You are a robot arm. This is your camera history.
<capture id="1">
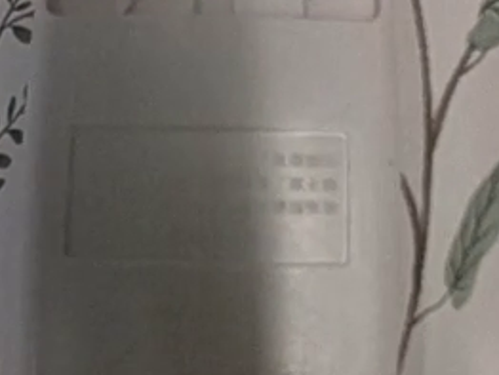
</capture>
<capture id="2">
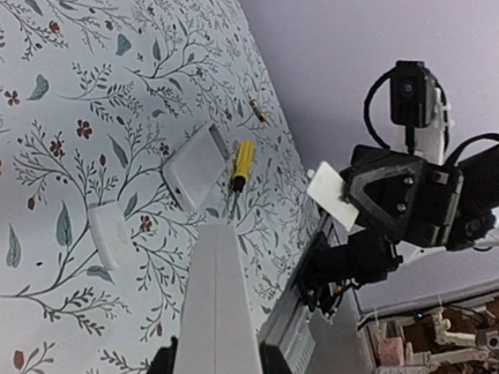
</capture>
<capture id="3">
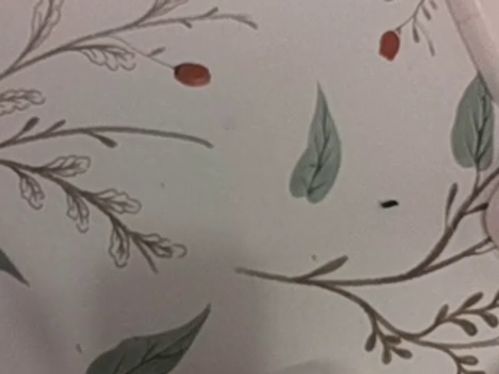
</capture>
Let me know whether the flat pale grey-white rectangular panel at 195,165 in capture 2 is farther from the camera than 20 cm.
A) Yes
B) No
A
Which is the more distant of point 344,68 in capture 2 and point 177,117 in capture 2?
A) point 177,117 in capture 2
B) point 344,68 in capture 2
B
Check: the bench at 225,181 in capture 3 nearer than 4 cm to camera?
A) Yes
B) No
B
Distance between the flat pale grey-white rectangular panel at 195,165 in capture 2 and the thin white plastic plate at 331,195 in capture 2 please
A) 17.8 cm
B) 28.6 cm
A
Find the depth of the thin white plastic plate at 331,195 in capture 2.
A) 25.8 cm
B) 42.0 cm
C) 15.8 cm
A
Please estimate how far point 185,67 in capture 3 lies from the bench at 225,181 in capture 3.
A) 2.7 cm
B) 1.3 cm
A
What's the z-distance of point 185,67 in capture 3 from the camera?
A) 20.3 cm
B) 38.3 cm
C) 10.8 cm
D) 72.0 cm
C
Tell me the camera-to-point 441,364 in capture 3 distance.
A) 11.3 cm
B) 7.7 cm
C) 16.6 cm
A
